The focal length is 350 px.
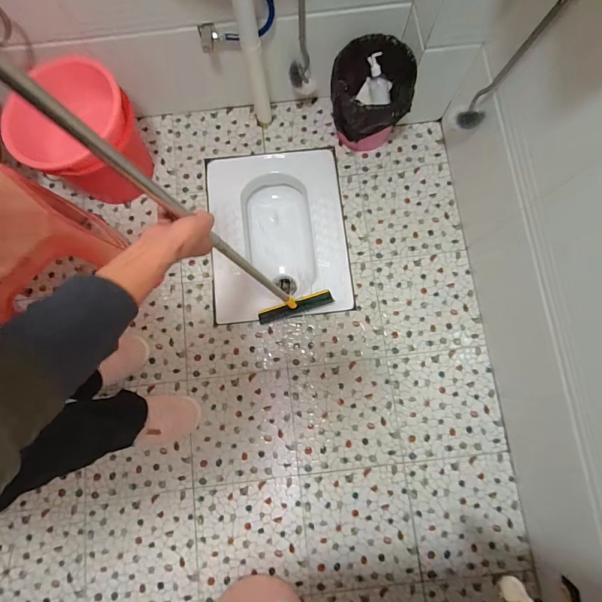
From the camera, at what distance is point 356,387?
40.73 inches

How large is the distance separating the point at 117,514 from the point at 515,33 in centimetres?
164.7

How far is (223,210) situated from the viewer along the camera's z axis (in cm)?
106.5

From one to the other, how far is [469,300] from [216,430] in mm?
851

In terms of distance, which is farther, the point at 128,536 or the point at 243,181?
the point at 243,181

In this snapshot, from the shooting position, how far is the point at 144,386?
103.0cm

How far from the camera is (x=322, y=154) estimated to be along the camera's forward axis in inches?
45.98

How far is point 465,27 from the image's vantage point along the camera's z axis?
871mm

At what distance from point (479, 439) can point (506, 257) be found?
52.4 centimetres

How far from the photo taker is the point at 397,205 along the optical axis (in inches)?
44.45

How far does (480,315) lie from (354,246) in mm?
432

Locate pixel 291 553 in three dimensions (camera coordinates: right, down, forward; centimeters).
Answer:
(-2.7, 68.4, 94.9)

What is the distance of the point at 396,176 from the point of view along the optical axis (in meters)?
1.146

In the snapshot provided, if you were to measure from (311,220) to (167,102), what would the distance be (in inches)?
23.20

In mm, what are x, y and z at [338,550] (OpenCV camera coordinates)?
(102, 678, 948)

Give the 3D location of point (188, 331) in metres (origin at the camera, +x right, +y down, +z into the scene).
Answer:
(-0.341, 0.092, 1.060)

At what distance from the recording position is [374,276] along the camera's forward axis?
1.090 m

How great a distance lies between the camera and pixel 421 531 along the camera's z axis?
95.2cm

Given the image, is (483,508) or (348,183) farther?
(348,183)

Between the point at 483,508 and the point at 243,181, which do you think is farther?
the point at 243,181

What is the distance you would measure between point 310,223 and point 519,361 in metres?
0.744
